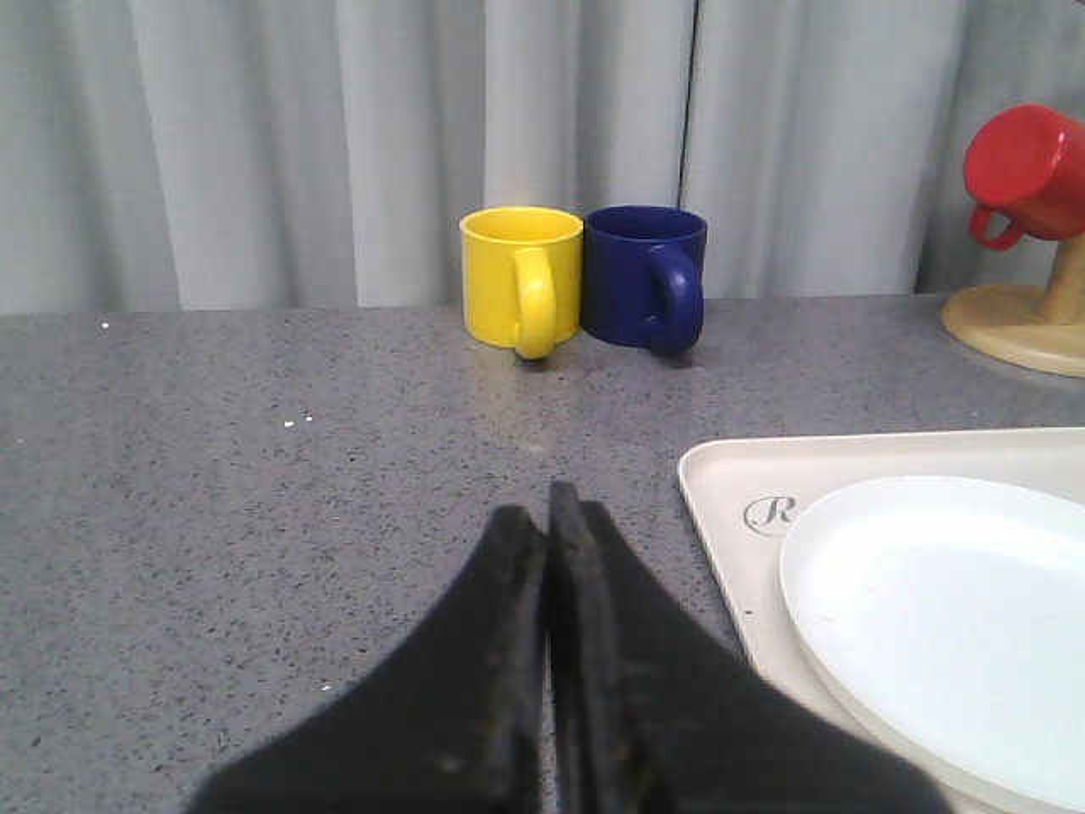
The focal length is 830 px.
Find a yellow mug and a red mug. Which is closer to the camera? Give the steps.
Yellow mug: pixel (521, 250), depth ≈ 56.4 cm
Red mug: pixel (1026, 156), depth ≈ 51.1 cm
Comparison: 51.1 < 56.4
Answer: red mug
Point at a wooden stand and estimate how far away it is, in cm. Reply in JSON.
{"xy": [1029, 326], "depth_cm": 61.3}
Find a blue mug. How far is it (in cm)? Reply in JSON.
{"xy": [641, 297], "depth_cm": 58.4}
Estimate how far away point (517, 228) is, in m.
0.64
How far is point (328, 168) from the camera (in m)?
0.65
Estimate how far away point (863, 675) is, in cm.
32.6
